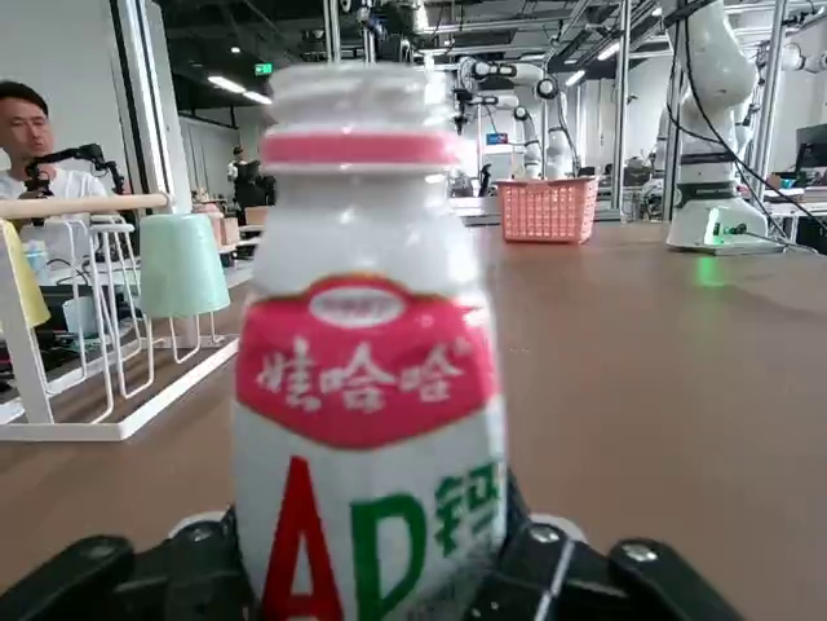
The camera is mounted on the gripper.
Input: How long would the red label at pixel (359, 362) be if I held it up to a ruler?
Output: 1.7 inches
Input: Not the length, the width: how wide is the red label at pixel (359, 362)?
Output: 1.1 inches
